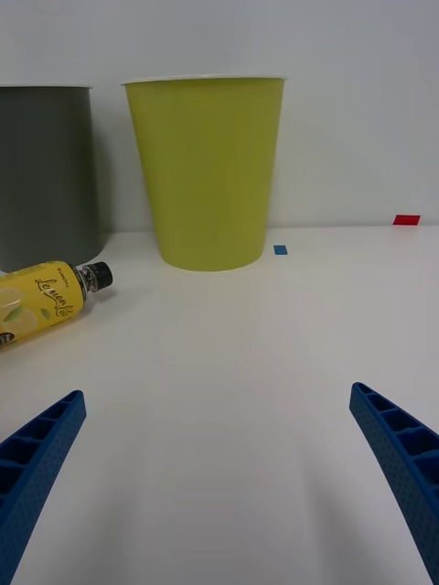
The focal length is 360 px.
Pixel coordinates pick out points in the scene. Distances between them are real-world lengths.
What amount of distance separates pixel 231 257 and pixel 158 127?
7.21 inches

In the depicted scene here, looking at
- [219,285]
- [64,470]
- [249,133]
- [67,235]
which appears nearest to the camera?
[64,470]

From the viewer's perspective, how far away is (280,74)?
1.719 ft

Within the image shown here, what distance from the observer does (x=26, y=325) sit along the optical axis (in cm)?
34.1

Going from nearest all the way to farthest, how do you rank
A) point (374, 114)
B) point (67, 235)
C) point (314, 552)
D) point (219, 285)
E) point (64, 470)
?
point (314, 552) → point (64, 470) → point (219, 285) → point (67, 235) → point (374, 114)

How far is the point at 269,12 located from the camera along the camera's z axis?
487 mm

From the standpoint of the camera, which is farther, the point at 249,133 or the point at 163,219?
the point at 163,219

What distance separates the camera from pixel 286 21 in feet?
1.615

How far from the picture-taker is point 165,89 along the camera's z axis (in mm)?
371

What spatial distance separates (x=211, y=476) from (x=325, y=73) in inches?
21.87

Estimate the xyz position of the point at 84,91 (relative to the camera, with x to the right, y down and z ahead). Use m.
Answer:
(-0.169, -0.255, 0.450)

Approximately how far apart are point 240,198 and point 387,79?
0.310m

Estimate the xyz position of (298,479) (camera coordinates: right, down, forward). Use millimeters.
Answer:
(50, 117, 223)

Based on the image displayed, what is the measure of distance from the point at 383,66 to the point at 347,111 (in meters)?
0.074

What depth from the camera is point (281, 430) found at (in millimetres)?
256

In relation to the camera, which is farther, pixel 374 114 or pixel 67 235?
pixel 374 114

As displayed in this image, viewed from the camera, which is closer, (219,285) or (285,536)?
(285,536)

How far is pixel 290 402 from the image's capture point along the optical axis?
0.280m

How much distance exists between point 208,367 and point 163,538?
5.61 inches

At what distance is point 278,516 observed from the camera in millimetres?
204

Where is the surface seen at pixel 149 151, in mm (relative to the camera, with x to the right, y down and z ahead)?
(-83, -171, 430)

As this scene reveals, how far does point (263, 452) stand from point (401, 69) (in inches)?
22.45

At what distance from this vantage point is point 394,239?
0.578 meters
